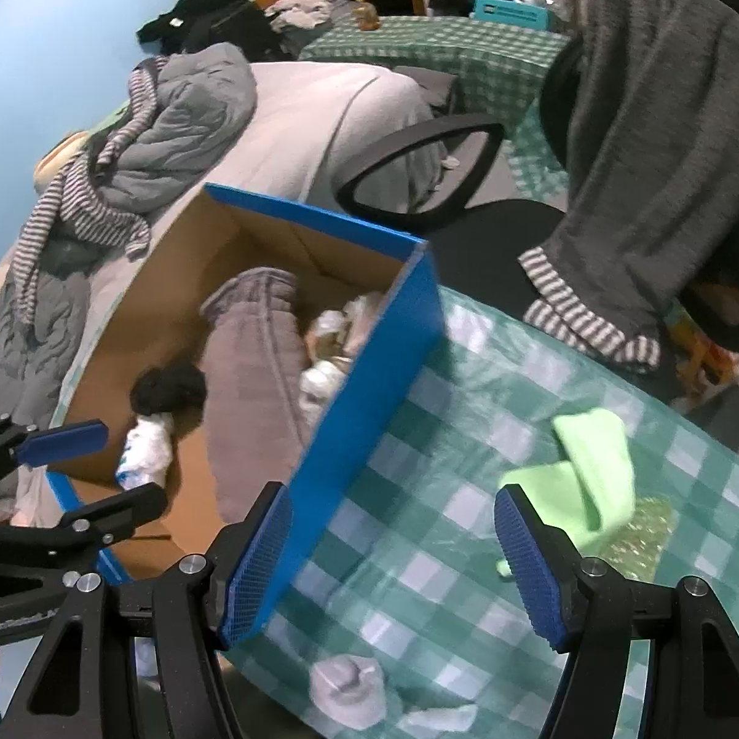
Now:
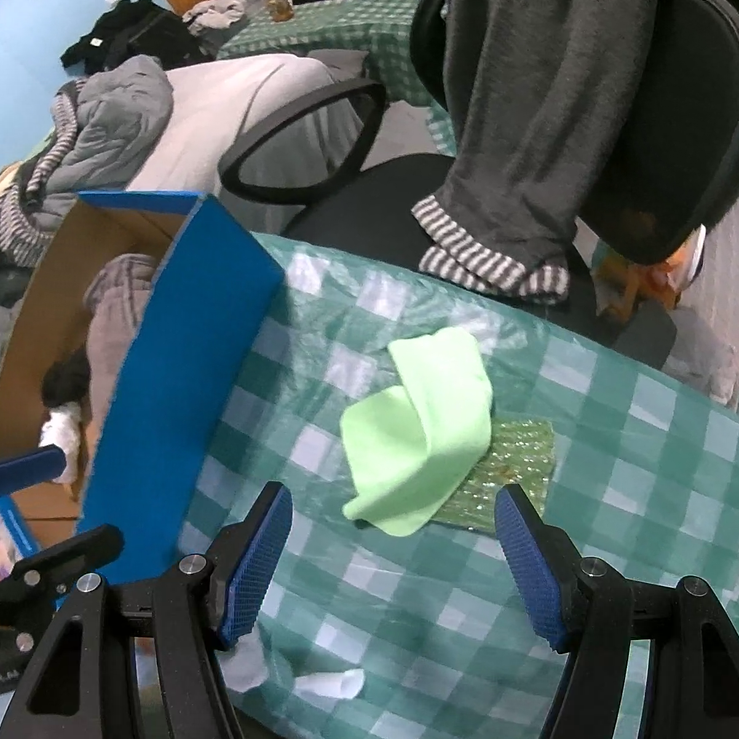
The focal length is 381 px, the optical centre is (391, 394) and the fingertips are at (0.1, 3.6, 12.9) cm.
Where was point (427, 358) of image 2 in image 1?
[588, 438]
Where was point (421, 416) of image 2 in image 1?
[589, 493]
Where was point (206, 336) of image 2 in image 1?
[383, 386]
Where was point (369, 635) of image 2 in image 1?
[490, 675]
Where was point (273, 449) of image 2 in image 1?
[426, 502]
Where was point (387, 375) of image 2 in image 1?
[546, 446]
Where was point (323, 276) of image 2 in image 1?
[486, 336]
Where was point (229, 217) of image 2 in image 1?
[427, 267]
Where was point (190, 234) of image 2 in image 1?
[408, 283]
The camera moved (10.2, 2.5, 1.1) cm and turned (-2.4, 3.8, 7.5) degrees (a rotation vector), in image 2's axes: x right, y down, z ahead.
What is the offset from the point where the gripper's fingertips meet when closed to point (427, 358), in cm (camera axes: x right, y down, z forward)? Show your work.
In image 1: (588, 438)
Lens distortion: too large to triangulate
Depth ≈ 23.8 cm
Right of the camera = (x − centre x) × depth / focal length = (427 − 391) × 23.8 / 381 = 2.2 cm
Down from the camera = (y − centre y) × depth / focal length = (358 − 394) × 23.8 / 381 = -2.2 cm
From the fingertips = (right, down, depth) − fingertips = (2.2, -2.2, 23.8) − (0.1, 3.6, 12.9) = (2.1, -5.8, 10.9) cm
If I closed now, would that point be between the fingertips? no
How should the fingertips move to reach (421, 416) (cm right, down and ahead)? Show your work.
In image 1: (589, 493)
Lens distortion: too large to triangulate
Depth ≈ 20.2 cm
Right of the camera = (x − centre x) × depth / focal length = (421 − 391) × 20.2 / 381 = 1.6 cm
Down from the camera = (y − centre y) × depth / focal length = (416 − 394) × 20.2 / 381 = 1.2 cm
From the fingertips = (right, down, depth) − fingertips = (1.6, 1.2, 20.2) − (0.1, 3.6, 12.9) = (1.5, -2.4, 7.3) cm
If I closed now, would that point be between the fingertips? no
